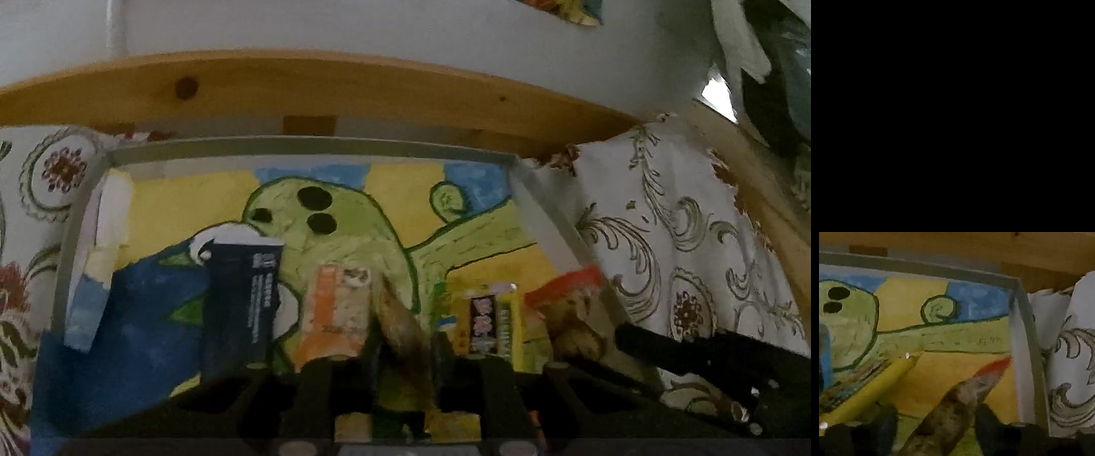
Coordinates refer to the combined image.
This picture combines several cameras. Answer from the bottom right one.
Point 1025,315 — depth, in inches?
11.5 in
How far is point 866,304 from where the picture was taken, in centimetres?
31.0 cm
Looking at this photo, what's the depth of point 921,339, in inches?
11.2 in
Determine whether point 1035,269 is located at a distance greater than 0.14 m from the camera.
yes
